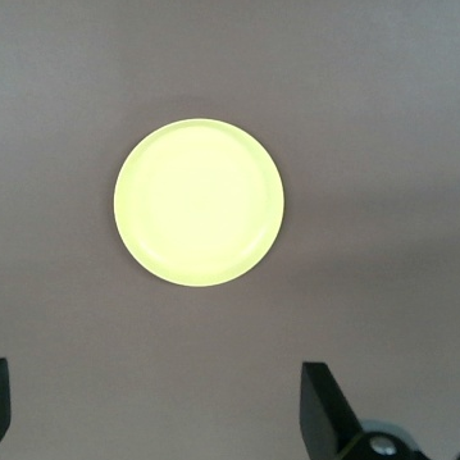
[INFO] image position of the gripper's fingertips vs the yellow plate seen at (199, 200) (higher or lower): Lower.
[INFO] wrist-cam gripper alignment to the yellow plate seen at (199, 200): Right: 21 mm, then up: 8 mm.
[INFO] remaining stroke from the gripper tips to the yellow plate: 388 mm.
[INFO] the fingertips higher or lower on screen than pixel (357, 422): Higher.
